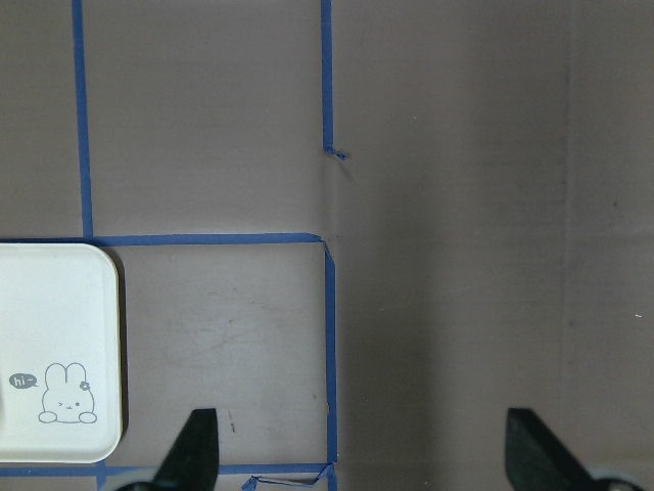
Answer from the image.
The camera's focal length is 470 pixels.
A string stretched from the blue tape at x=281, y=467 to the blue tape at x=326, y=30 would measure 0.44 m.
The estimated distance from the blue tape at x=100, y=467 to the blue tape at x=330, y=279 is 0.31 m.
